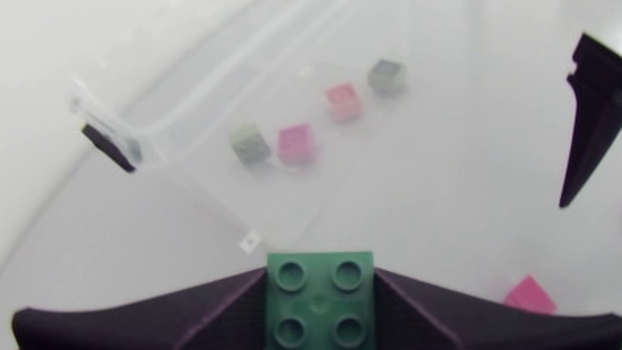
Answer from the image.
Tell me the distance from the viewpoint to the point at (451,89). Use m. No need to be exact. Leave out the unit. 0.35
Range to the green brick at pixel (321,302) (m)? No need to be exact. Leave out the unit. 0.10
nearer the camera? the point at (574,168) or the point at (571,64) point at (574,168)
